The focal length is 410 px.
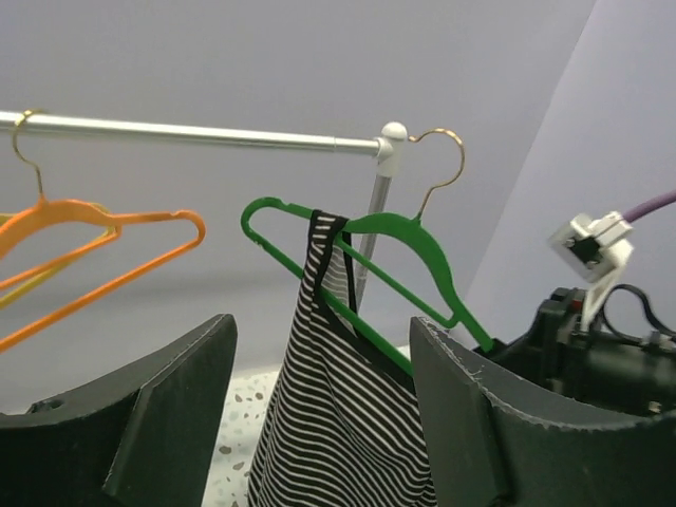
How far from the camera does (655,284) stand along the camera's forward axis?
2.321 feet

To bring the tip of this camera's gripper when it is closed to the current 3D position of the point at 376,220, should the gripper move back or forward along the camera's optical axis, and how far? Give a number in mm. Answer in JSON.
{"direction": "forward", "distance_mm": 246}

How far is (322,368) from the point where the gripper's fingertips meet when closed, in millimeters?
304

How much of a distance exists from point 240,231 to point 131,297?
0.688 ft

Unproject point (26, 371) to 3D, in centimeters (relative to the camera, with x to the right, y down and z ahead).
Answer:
(-52.2, 18.8, 66.8)

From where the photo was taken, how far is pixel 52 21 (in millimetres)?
459

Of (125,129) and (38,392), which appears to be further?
(38,392)

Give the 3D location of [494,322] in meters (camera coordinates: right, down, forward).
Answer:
(0.377, 0.165, 1.031)

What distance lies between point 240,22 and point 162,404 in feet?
1.875

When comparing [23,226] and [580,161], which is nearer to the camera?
[23,226]

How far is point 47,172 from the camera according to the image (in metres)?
0.530

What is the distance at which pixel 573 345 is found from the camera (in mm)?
270

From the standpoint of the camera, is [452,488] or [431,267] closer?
[452,488]

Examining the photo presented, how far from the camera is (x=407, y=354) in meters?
1.013

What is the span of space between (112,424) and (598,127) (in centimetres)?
92.9

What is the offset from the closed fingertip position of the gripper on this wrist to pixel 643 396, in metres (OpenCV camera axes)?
(0.197, 0.064, 0.109)

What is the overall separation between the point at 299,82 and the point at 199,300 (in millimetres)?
413

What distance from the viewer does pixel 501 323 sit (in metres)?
1.010

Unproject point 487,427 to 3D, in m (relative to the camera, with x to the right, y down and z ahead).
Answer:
(0.025, 0.030, 0.073)

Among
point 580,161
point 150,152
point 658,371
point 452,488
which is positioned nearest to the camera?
point 452,488

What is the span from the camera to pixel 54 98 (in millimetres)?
496

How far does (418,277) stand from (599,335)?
697 millimetres

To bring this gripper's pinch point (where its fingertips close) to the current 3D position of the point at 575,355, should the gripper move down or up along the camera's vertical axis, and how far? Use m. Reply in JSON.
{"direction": "down", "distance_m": 0.041}

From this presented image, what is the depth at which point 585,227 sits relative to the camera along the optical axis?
0.264m

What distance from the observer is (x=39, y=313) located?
24.74 inches

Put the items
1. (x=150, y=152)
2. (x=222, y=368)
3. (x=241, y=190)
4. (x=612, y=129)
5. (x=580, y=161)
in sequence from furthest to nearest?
(x=580, y=161)
(x=612, y=129)
(x=241, y=190)
(x=150, y=152)
(x=222, y=368)

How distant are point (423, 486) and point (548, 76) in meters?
0.794
